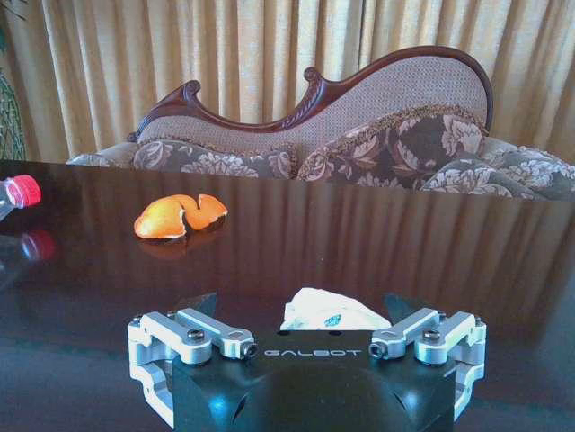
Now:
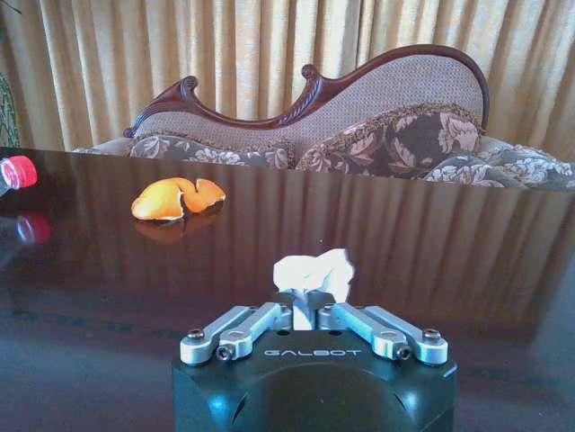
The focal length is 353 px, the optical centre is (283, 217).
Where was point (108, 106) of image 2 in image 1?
[111, 110]
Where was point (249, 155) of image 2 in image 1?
[252, 159]
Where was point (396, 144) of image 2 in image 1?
[399, 147]
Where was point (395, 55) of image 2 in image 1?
[398, 56]
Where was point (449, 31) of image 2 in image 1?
[452, 31]
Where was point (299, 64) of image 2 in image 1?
[301, 66]
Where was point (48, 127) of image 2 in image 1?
[52, 132]
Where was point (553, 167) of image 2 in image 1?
[559, 170]
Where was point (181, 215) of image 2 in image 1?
[183, 233]
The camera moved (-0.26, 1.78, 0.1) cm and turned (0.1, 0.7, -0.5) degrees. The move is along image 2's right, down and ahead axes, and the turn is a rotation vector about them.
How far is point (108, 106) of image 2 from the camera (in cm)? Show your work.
Match in image 1: (111, 110)
Lens distortion: small
Without the rotation = (111, 110) rotated by (-0.1, -0.7, 0.5) degrees = (107, 109)
Disparity in y = 109 - 106 = 3 px, too small to triangulate
Estimated depth ≈ 227.1 cm
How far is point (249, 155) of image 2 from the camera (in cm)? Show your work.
Match in image 1: (252, 159)
Lens distortion: small
Without the rotation = (252, 159) rotated by (-0.1, -0.7, 0.5) degrees = (248, 159)
Disparity in y = 159 - 155 = 4 px, too small to triangulate
Estimated depth ≈ 152.2 cm
